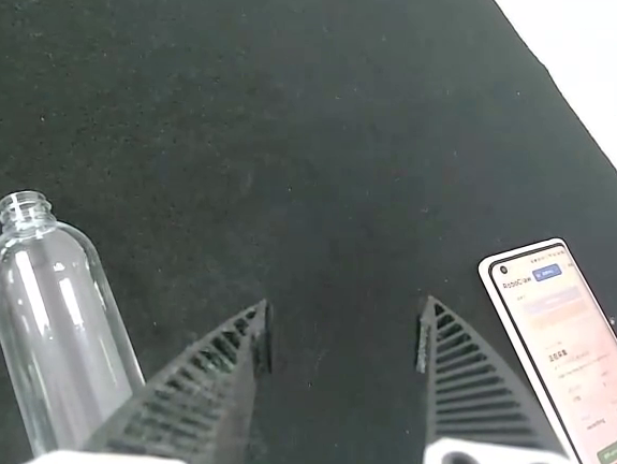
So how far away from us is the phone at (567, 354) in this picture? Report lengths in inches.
12.3
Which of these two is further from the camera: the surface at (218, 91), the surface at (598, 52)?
surface at (598, 52)
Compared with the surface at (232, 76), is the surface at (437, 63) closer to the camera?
No
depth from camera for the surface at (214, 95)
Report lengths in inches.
10.8
